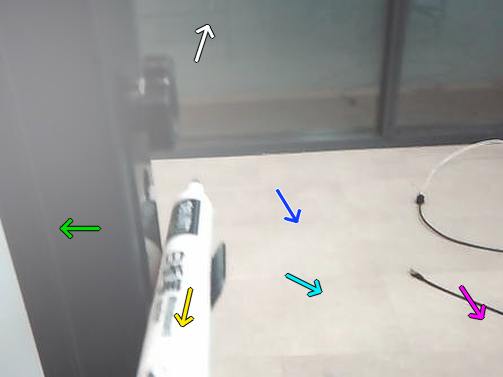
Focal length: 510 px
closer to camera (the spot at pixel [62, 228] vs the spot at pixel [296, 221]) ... The spot at pixel [62, 228]
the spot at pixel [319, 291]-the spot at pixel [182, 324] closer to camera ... The spot at pixel [182, 324]
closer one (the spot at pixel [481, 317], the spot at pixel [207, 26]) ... The spot at pixel [481, 317]
